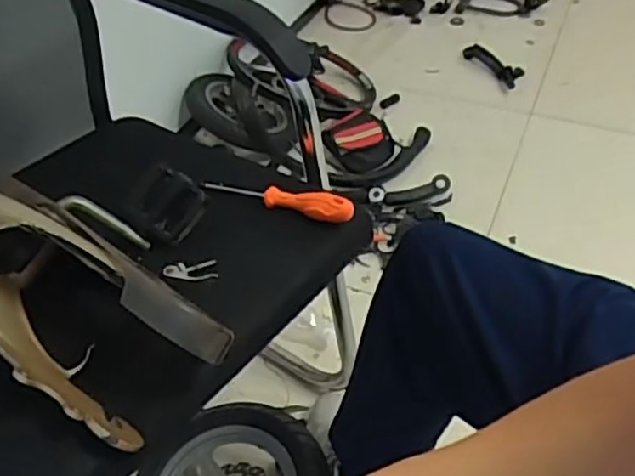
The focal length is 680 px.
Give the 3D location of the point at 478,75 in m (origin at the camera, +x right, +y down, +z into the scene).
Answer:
(0.476, -0.483, 2.009)

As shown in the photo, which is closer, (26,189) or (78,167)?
(26,189)

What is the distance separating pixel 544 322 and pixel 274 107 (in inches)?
48.80

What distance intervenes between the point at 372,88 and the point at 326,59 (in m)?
0.156

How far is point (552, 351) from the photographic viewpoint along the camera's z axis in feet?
1.743

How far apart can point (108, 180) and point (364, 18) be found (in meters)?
1.529

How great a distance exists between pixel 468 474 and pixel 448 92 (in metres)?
1.730

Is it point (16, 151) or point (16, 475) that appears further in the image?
point (16, 151)

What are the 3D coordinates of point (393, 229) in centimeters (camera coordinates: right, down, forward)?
(16.3, -1.9, 146.0)

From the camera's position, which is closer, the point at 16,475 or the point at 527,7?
the point at 16,475

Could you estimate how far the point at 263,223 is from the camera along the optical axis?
783mm

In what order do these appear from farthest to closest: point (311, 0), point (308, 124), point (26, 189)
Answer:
point (311, 0) > point (308, 124) > point (26, 189)

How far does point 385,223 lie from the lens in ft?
4.787

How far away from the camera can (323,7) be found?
2301 mm

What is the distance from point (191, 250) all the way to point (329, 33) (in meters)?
1.586

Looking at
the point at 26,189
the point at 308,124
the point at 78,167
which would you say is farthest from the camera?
the point at 78,167

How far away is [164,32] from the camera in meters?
1.592

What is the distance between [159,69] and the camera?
173.0cm

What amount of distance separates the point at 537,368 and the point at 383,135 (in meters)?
1.190

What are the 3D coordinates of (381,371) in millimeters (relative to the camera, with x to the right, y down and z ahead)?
(71, 149, 753)

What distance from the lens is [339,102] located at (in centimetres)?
188.4

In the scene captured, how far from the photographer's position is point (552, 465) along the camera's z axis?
0.332 m

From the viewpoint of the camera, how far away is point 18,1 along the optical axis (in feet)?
2.795
